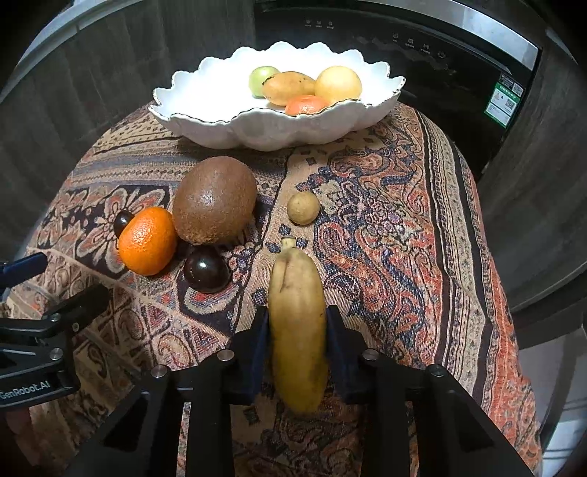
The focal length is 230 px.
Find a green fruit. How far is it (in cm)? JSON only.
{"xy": [259, 73], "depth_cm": 22.4}
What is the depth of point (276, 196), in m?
0.17
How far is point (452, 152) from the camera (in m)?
0.21
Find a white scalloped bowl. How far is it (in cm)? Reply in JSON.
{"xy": [208, 105], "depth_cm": 23.7}
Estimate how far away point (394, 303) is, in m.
0.13
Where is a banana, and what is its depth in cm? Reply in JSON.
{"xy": [296, 302], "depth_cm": 10.6}
